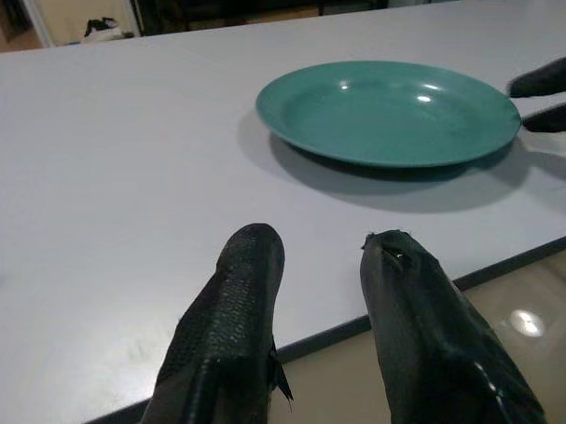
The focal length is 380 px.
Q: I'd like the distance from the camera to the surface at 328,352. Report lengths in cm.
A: It's 18.9 cm away.
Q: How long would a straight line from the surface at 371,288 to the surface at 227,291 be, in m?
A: Close to 0.039 m.
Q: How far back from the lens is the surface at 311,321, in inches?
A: 7.8 in from the camera.
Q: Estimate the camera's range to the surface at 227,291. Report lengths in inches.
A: Around 2.7 in.
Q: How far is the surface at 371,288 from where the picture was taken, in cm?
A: The surface at 371,288 sits about 9.1 cm away.
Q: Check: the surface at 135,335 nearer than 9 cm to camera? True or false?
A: False
